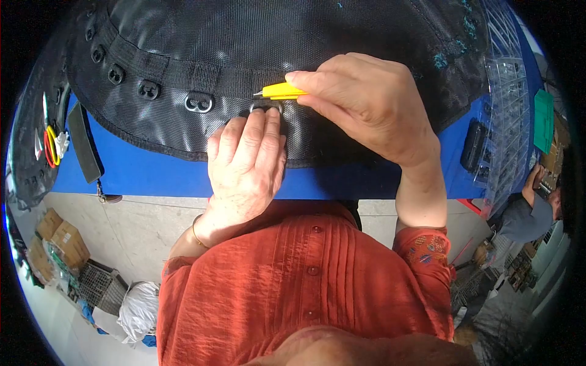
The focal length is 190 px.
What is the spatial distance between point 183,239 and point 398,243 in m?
0.382

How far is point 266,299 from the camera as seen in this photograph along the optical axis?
179mm

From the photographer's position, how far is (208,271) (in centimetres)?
19.3

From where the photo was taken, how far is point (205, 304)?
16.4 cm

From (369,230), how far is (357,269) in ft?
4.010

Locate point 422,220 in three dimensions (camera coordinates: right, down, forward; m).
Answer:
(0.205, 0.046, 0.235)

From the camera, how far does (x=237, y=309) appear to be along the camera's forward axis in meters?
0.164

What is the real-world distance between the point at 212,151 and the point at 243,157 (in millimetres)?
41

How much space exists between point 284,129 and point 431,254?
28.1 centimetres

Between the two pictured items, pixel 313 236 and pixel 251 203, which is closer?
pixel 251 203

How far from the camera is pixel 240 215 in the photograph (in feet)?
0.748

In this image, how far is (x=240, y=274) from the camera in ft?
0.634

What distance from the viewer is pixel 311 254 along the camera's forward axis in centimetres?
22.8

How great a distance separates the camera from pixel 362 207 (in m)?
1.211

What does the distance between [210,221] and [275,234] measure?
0.316ft

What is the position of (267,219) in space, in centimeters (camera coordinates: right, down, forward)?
(-4.2, 5.3, 33.4)

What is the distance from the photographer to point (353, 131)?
0.156m

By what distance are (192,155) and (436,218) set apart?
36.8cm

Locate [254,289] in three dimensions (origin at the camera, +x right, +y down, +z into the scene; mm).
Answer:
(-40, 109, 183)
